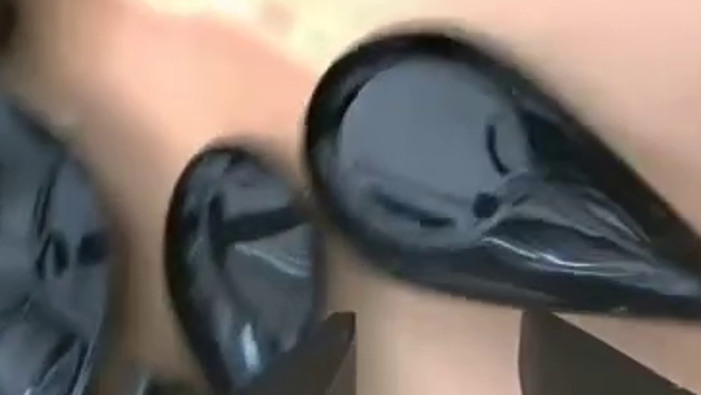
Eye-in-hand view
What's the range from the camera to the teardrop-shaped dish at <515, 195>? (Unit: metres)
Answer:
0.115 meters
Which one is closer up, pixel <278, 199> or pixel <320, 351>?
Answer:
pixel <320, 351>
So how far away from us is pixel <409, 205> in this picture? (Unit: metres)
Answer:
0.126 meters
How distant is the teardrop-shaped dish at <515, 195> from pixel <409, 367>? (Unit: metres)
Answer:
0.050 meters
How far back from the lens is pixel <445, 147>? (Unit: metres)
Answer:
0.122 meters
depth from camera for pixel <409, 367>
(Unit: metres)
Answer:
0.141 meters
